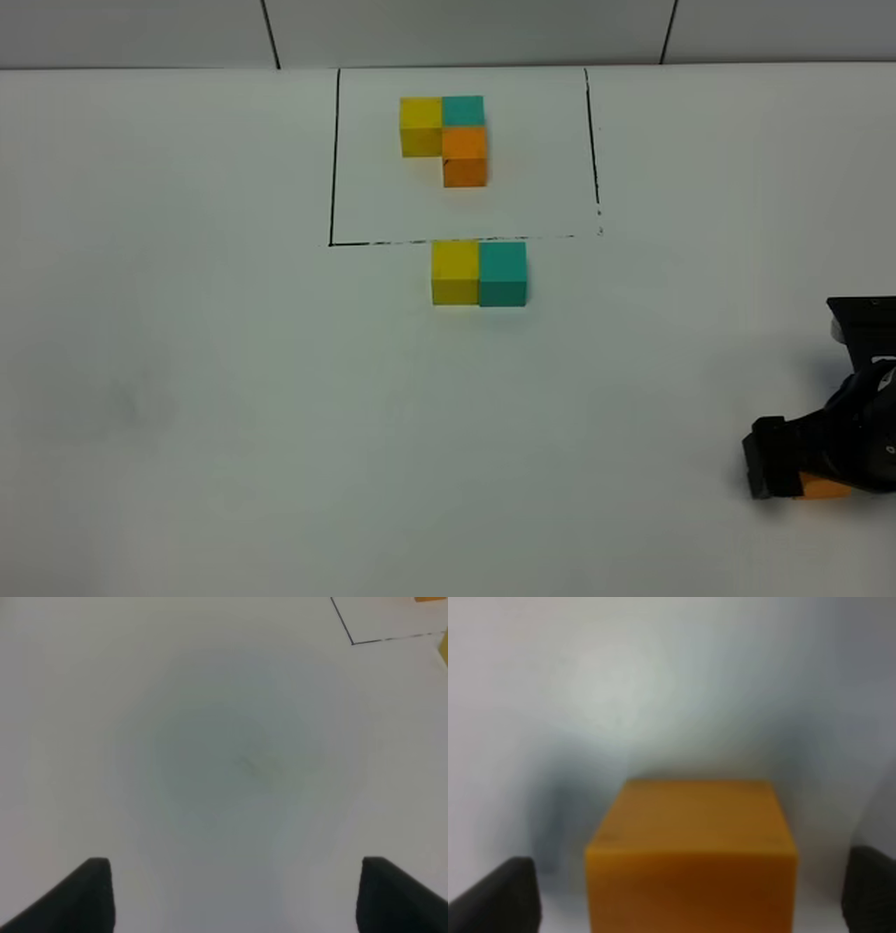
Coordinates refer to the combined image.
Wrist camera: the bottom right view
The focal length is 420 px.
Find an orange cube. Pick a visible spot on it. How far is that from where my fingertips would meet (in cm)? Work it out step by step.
Where the fingertips would meet: pixel (686, 875), depth ≈ 12.0 cm
Orange cube: pixel (693, 843), depth ≈ 8.5 cm
Ahead = object depth - fingertip depth = 8.5 - 12.0 = -3.5 cm
Right of the fingertips ≈ 0.0 cm
Down from the fingertips ≈ -1.5 cm
Distance = √(ahead² + right² + down²) = √((-3.5)² + 0.0² + (-1.5)²) = 3.8 cm
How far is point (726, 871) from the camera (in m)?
0.083
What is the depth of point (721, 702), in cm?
11.0
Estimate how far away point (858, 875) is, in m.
0.111
